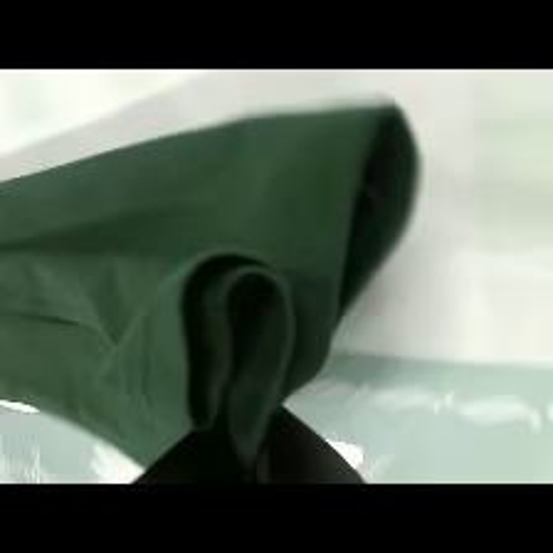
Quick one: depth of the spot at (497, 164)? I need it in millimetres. About 176 millimetres.
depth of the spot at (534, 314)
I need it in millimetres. 192 millimetres.
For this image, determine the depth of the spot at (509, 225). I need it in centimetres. It's about 18.4 centimetres away.
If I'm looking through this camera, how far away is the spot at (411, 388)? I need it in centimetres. Looks like 23.4 centimetres.
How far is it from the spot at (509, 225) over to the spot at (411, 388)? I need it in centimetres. Close to 8.0 centimetres.
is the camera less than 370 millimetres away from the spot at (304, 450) Yes.
